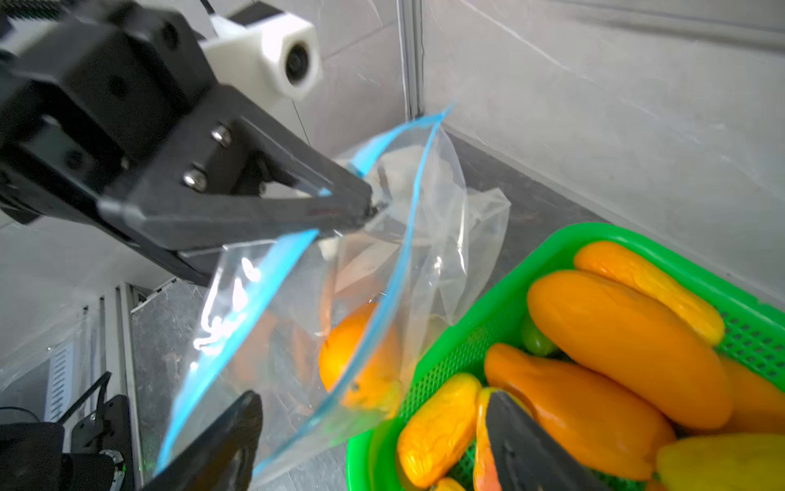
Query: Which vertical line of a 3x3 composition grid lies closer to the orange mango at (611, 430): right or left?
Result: Right
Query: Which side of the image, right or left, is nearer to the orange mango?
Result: Right
